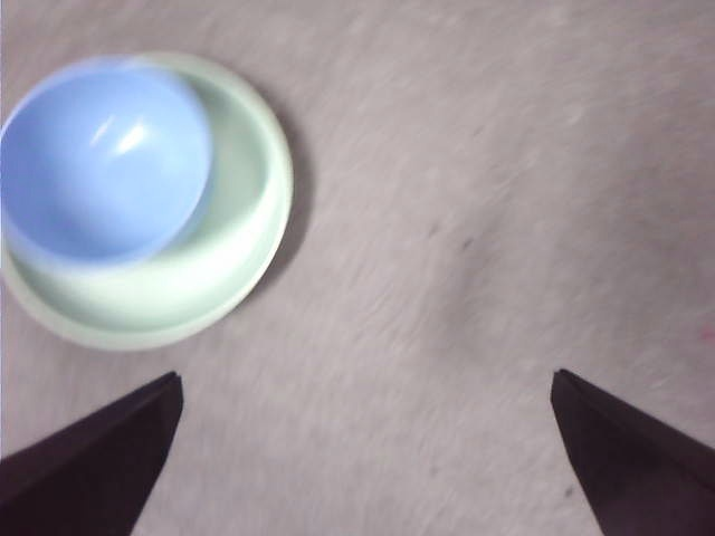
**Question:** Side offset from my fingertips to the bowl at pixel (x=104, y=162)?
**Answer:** Left: 185 mm.

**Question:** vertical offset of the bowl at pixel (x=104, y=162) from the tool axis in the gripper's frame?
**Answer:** Up: 11 mm.

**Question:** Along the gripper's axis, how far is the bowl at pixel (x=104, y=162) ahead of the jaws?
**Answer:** 256 mm.

